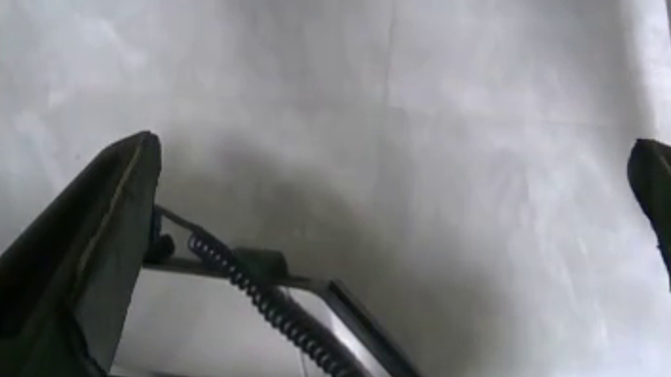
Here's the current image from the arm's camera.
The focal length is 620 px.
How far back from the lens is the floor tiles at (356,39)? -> 77.3 cm.
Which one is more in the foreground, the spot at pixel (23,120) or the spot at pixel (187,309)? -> The spot at pixel (187,309).
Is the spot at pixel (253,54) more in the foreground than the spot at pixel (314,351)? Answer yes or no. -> No.
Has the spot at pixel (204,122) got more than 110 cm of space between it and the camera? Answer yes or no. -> No.
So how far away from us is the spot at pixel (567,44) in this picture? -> 72.6 cm.
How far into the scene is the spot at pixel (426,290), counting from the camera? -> 76.2 cm.
